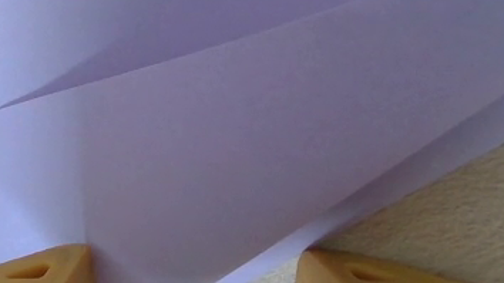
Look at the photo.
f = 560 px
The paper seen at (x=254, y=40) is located 1.7 inches from the end effector's fingertips.
